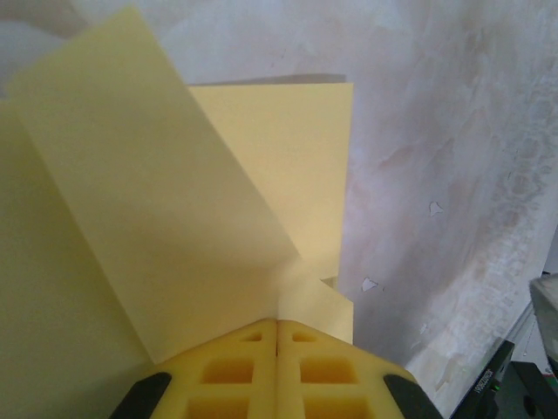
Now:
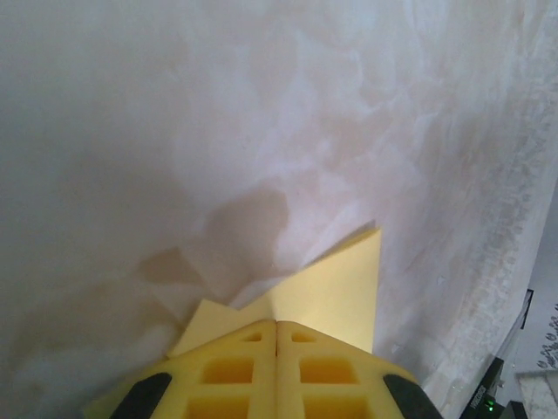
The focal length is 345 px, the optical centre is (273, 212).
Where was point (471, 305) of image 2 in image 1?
[477, 262]
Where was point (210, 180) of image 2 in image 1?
out of view
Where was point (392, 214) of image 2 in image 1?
[351, 56]
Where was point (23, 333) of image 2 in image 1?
out of view
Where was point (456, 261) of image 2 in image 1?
[458, 190]
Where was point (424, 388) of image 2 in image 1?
[414, 354]
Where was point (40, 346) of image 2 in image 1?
out of view
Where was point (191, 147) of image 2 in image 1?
out of view
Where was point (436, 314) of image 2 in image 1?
[430, 256]
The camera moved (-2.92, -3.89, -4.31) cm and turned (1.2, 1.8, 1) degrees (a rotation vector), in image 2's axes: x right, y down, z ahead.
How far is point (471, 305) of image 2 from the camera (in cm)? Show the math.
In image 1: (477, 262)
Lens distortion: small
With the camera's turn undone = (477, 262) rotated by (-1.2, -1.8, -1) degrees = (464, 265)
Shift in y = 265 - 305 = -40 px
Pixels from centre = 265 - 212 = 53 px
Depth = (focal length × move down - pixels from centre × move ahead) / shift = (345 × (-3.89) - 53 × (-4.31)) / (-40) = (-1342.05 - (-228.43)) / (-40) = -1113.62 / (-40) = 27.8 cm
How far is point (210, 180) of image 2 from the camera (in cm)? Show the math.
In image 1: out of view, so can't triangulate
Depth ≈ 6.9 cm
